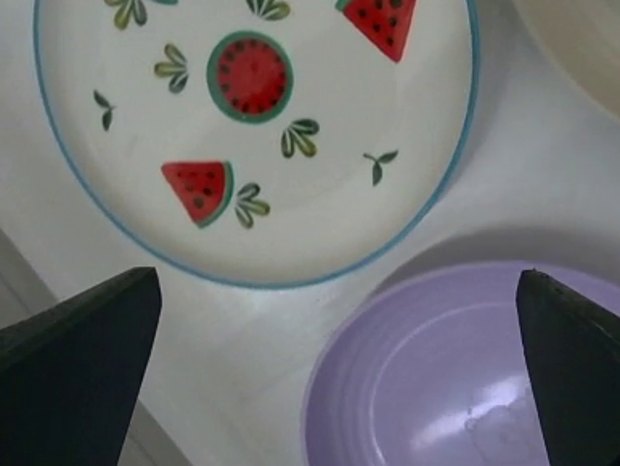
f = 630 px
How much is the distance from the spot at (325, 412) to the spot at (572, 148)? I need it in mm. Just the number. 170
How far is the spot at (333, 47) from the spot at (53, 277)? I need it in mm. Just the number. 207
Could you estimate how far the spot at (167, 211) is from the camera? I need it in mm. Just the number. 325
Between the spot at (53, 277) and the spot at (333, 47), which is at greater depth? spot at (53, 277)
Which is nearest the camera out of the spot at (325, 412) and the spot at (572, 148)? spot at (572, 148)
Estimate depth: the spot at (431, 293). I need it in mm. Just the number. 288
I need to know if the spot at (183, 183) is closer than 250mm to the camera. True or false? False.
